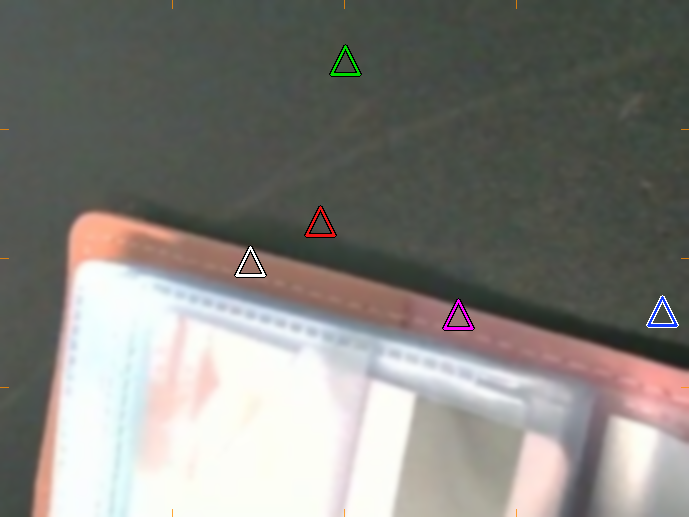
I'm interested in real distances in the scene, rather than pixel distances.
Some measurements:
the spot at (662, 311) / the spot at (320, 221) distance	4.7 centimeters
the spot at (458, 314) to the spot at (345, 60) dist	3.6 centimeters
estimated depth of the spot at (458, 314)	10.2 centimeters
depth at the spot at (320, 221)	11.7 centimeters
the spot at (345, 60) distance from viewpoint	11.5 centimeters
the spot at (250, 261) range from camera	12.2 centimeters
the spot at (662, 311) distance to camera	8.8 centimeters
